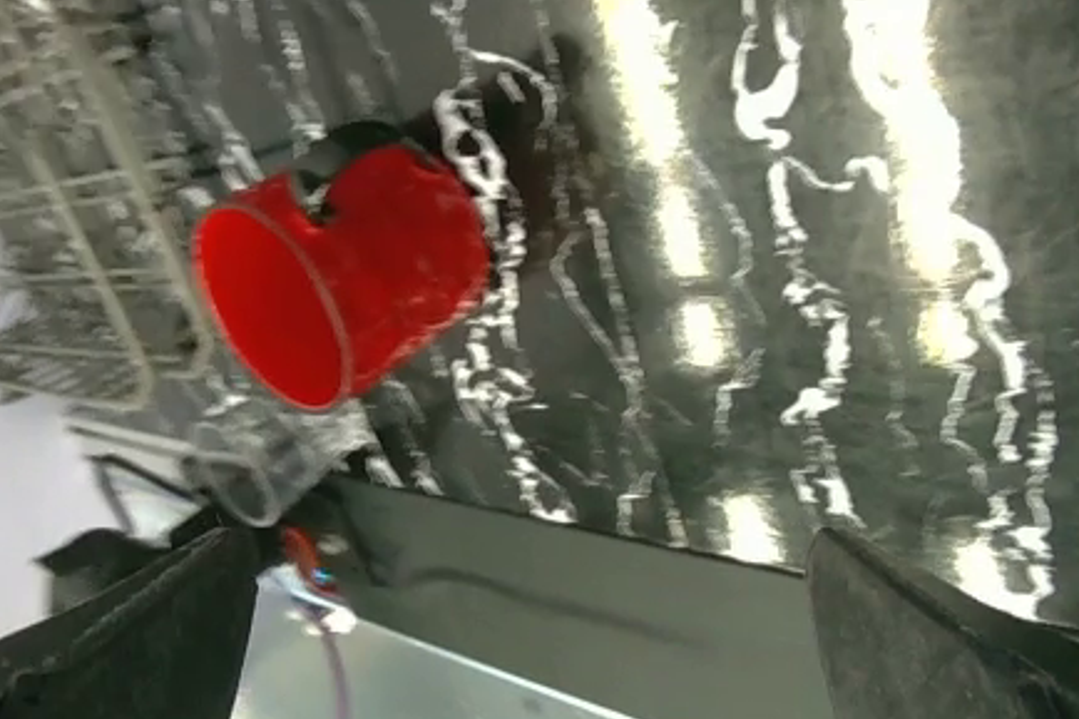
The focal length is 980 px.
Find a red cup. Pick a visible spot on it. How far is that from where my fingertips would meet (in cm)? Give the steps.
Where the fingertips would meet: pixel (527, 545), depth ≈ 14.9 cm
Red cup: pixel (344, 259), depth ≈ 34.2 cm
Forward = object depth − fingertip depth = 34.2 − 14.9 = 19.3 cm
Right of the fingertips ≈ -6.7 cm
Down from the fingertips ≈ -7.5 cm
Distance = √(forward² + right² + down²) = √(19.3² + (-6.7)² + (-7.5)²) = 21.8 cm
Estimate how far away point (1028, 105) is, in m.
0.245
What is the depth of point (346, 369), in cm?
35.8
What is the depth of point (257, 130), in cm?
46.1
